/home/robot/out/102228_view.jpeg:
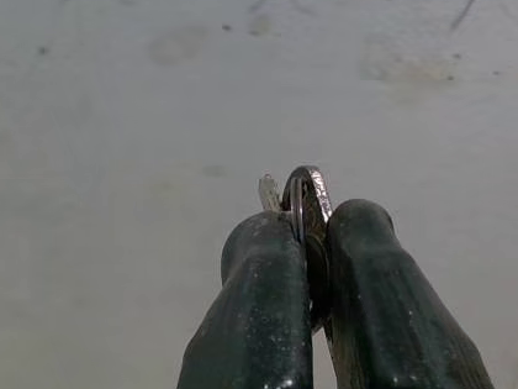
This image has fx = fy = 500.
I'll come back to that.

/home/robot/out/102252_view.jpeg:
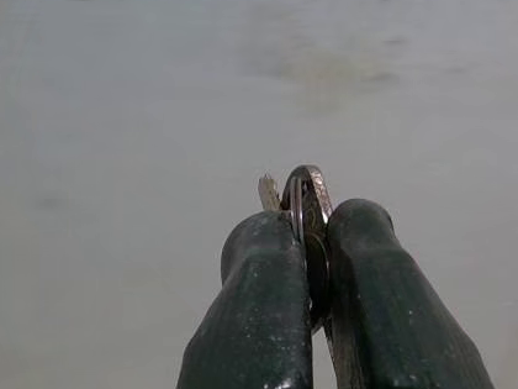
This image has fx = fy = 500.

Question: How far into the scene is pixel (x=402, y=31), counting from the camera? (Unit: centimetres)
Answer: 36.5

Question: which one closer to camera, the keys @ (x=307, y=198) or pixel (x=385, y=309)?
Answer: pixel (x=385, y=309)

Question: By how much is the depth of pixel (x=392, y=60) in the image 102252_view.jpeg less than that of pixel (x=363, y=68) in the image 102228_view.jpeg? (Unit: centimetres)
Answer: 24.7

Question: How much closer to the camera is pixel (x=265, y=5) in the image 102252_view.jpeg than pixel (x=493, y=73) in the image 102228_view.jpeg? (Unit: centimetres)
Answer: 23.6

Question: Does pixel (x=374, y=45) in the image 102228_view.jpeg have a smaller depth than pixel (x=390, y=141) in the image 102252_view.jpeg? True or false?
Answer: False

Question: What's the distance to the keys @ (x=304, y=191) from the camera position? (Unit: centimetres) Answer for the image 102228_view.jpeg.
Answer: 10.1

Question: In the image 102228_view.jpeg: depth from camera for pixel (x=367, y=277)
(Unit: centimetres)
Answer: 6.9

